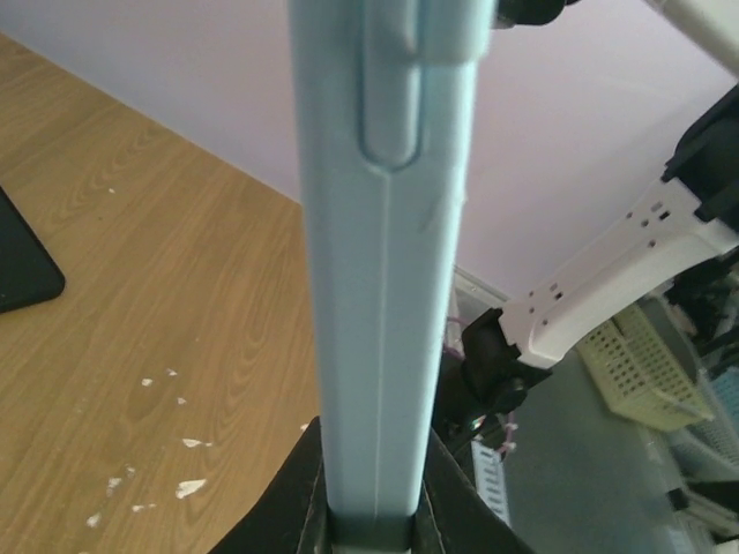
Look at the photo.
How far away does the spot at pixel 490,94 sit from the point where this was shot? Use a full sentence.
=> In this image, the depth of the spot at pixel 490,94 is roughly 602 mm.
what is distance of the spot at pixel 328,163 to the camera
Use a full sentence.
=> The range from the camera to the spot at pixel 328,163 is 48 mm.
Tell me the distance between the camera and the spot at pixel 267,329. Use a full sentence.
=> In this image, the depth of the spot at pixel 267,329 is roughly 473 mm.
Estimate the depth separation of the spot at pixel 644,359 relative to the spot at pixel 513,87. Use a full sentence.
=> The front-to-back separation from the spot at pixel 513,87 back to the spot at pixel 644,359 is 324 mm.
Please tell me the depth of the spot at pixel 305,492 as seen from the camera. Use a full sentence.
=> In camera coordinates, the spot at pixel 305,492 has a depth of 65 mm.
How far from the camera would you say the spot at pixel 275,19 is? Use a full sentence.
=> The camera is separated from the spot at pixel 275,19 by 550 mm.
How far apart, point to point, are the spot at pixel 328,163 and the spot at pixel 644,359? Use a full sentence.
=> In the real scene, the spot at pixel 328,163 and the spot at pixel 644,359 are separated by 1057 mm, point to point.
